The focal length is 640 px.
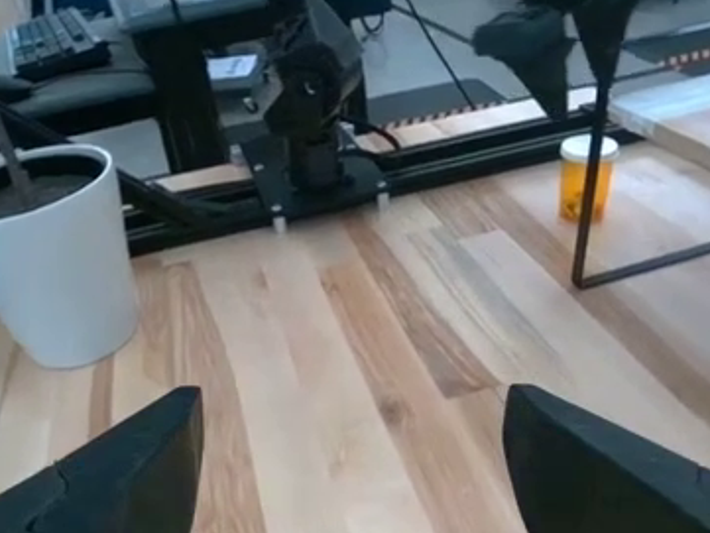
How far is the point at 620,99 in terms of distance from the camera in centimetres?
43.5

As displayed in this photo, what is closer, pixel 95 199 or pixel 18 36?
pixel 95 199

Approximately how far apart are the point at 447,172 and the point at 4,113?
0.431 m

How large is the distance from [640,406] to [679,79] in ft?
0.727

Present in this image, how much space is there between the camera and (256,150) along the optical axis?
74.8 cm

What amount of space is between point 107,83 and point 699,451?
913mm

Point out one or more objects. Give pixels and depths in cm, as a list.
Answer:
- white pot [44, 242]: 41.6 cm

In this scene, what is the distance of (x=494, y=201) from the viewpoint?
0.648m

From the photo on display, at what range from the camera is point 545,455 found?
91 mm

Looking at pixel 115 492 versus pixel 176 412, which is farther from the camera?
pixel 176 412

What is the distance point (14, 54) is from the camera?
1.080 m

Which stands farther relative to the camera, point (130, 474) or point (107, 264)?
point (107, 264)

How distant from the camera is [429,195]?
67.4 cm

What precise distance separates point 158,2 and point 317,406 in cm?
78.3

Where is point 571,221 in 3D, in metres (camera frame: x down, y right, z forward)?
(-0.041, 0.197, 0.603)

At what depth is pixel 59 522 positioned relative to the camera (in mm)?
57

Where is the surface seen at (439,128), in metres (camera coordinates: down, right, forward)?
(-0.168, 0.102, 0.802)

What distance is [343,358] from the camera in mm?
465
